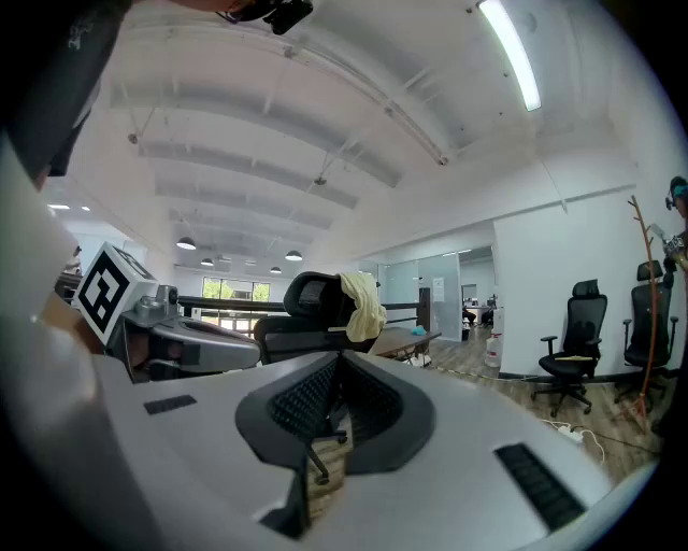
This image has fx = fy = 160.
Measured from the camera, the closer of the spot at (x=362, y=250) and the spot at (x=355, y=284) is the spot at (x=355, y=284).
The distance from the camera to the spot at (x=267, y=136) comes out to 2.13m.
The camera sees the spot at (x=361, y=298) at a depth of 0.41m.
